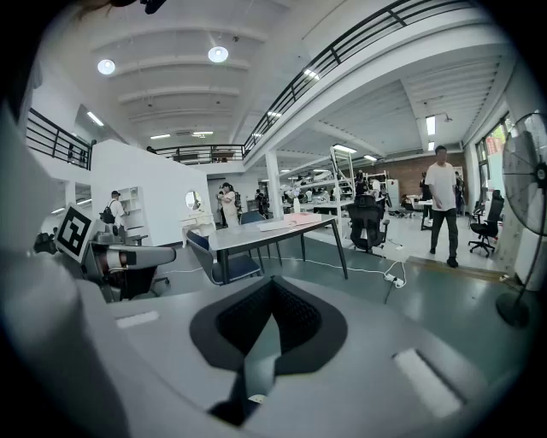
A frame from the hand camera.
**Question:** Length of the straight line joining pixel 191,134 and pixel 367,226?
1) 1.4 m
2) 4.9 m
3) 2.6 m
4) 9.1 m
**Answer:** 4

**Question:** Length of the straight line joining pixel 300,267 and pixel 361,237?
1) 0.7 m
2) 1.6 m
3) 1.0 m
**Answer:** 3

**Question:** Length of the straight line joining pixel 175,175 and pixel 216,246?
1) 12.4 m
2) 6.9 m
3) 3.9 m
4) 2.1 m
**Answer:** 3

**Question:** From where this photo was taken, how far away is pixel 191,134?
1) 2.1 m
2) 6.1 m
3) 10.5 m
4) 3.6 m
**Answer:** 2

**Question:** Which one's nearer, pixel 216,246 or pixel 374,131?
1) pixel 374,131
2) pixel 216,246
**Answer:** 2

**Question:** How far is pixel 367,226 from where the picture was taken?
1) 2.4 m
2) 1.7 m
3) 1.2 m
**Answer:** 2

